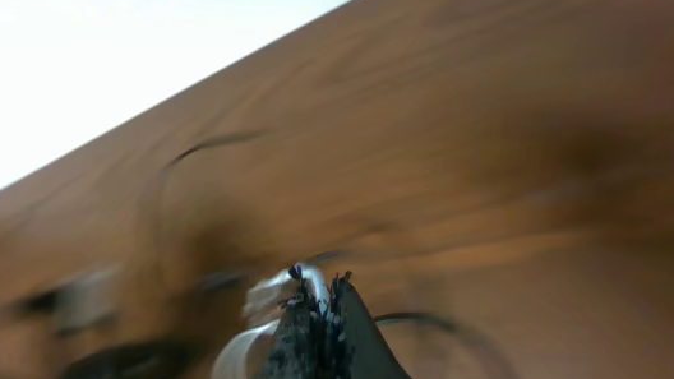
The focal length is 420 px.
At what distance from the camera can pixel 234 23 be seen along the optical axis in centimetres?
50.5

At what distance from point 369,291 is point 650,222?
0.201 meters

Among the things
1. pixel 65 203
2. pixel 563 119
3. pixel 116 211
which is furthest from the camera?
pixel 65 203

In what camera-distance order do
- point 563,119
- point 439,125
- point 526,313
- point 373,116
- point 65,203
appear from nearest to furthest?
point 526,313, point 563,119, point 439,125, point 373,116, point 65,203

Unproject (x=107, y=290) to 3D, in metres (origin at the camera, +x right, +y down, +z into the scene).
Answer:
(-0.290, 0.128, 0.510)

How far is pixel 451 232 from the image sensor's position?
1.109 feet

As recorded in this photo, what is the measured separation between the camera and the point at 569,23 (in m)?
0.356

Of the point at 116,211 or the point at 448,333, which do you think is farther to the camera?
the point at 116,211

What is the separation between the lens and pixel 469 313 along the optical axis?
31.0 centimetres

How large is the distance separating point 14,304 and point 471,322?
2.147ft

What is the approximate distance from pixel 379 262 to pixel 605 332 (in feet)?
0.524

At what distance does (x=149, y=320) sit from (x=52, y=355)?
0.158 meters

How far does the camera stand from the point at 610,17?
34.2cm

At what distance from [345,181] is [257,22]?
253 millimetres

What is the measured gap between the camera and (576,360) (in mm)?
272

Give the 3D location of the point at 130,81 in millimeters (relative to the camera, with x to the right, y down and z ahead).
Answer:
(-296, -156, 571)

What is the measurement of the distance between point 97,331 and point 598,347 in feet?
1.672

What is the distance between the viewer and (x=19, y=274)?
24.46 inches

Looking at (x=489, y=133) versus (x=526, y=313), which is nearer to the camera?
(x=526, y=313)

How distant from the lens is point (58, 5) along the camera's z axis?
452 mm

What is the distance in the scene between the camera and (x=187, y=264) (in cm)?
46.1

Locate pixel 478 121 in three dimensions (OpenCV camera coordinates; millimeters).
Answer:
(121, -59, 362)
